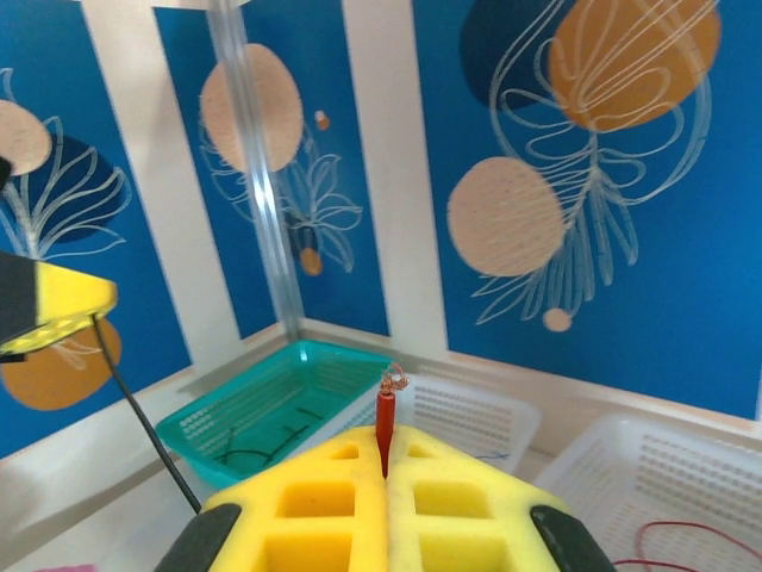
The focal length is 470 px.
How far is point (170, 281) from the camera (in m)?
0.84
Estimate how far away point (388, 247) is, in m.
0.80
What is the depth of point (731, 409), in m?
0.54
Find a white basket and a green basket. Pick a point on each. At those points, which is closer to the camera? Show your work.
White basket: pixel (634, 471), depth ~ 59.7 cm
Green basket: pixel (239, 429), depth ~ 85.1 cm
Depths: 59.7 < 85.1
Answer: white basket
